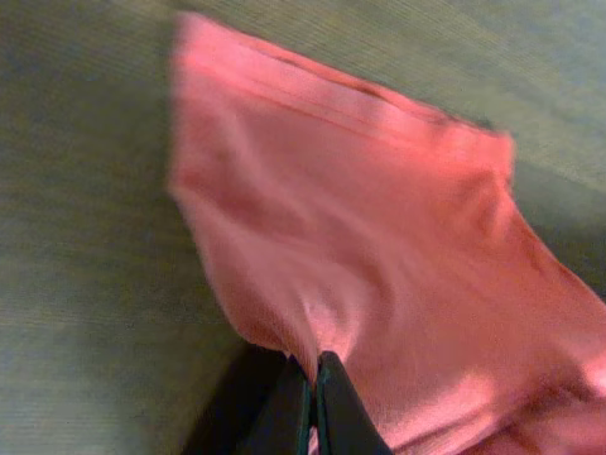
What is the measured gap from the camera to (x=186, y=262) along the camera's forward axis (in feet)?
0.585

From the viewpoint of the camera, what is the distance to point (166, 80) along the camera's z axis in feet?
0.554

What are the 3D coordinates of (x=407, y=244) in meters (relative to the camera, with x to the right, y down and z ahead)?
(0.055, 0.009, 0.215)

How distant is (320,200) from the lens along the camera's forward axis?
7.68 inches

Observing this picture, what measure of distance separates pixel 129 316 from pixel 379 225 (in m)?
0.123

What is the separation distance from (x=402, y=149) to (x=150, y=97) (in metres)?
0.124

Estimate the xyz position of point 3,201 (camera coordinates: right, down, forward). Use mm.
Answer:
(-109, -9, 152)

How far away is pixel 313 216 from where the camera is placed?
0.629 feet

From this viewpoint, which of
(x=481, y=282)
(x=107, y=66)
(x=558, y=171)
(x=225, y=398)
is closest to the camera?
(x=107, y=66)

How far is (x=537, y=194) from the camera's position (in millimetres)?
258

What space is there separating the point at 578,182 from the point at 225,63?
247mm

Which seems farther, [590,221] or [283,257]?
[590,221]

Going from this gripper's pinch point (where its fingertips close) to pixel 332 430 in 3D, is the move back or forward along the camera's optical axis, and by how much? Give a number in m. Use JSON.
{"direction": "back", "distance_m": 0.034}

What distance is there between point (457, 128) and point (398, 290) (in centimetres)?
9.7

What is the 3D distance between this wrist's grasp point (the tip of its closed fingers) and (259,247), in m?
0.092

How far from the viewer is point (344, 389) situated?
73 mm

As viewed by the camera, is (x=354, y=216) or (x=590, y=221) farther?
(x=590, y=221)

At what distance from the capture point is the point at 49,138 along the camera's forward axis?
155 millimetres

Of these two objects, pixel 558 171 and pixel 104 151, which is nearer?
pixel 104 151

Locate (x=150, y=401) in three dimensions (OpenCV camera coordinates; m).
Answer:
(-0.065, 0.075, 0.178)

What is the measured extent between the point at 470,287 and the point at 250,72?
164mm

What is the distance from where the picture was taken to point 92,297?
16.6cm

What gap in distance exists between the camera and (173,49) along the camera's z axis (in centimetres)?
16.9

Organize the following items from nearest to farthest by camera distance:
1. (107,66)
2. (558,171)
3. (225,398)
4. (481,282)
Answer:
(107,66), (225,398), (481,282), (558,171)

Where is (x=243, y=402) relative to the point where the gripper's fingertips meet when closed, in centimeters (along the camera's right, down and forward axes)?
(-3.1, 4.9, 9.9)

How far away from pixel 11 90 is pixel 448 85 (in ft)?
0.661

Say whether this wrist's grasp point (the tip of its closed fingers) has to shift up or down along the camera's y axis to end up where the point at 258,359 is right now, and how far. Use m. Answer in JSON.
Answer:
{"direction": "down", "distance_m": 0.028}
